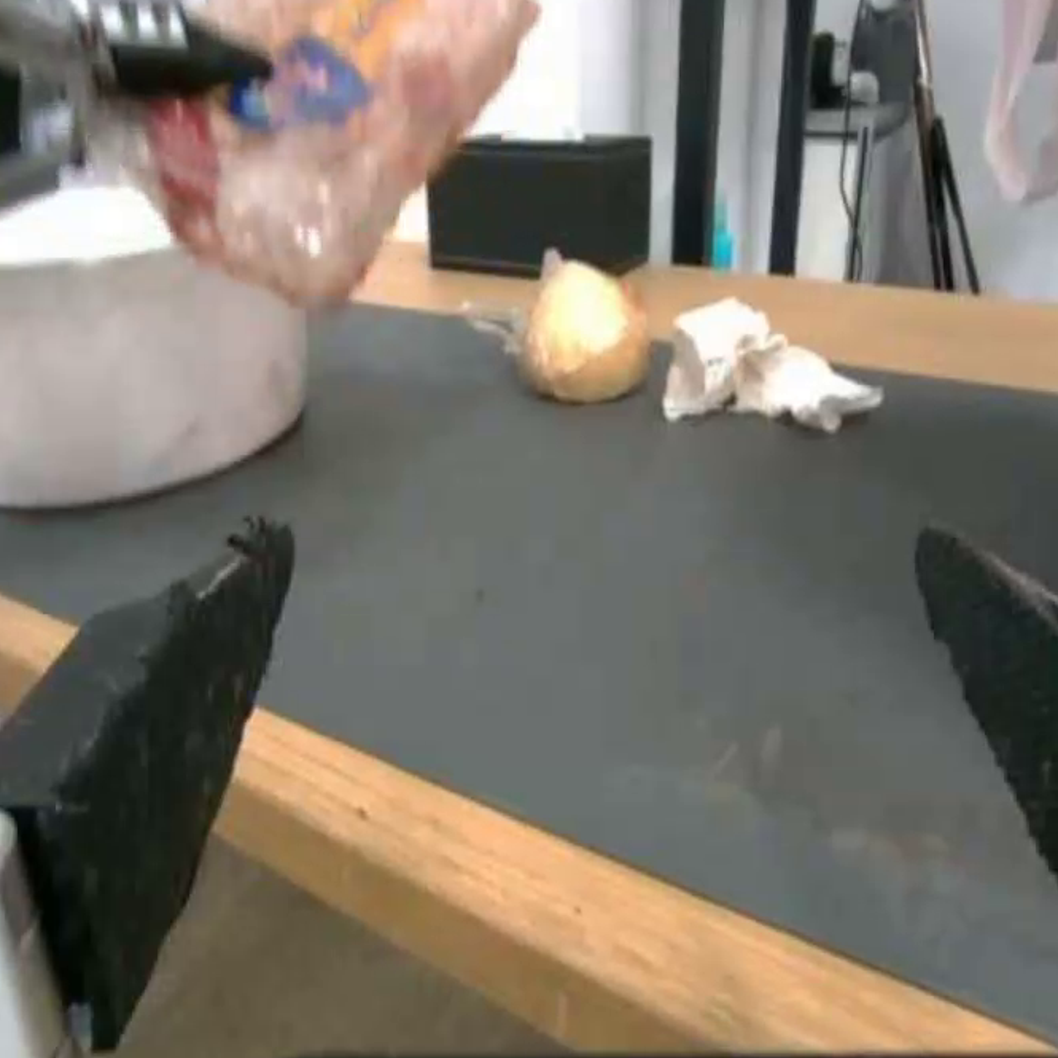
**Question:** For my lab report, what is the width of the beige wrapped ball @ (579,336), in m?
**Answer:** 0.077 metres.

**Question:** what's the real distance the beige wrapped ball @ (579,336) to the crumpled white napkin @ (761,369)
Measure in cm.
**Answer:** 10.6 centimetres.

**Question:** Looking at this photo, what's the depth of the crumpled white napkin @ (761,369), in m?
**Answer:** 0.438 metres.

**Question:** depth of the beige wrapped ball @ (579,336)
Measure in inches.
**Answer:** 18.0 inches.

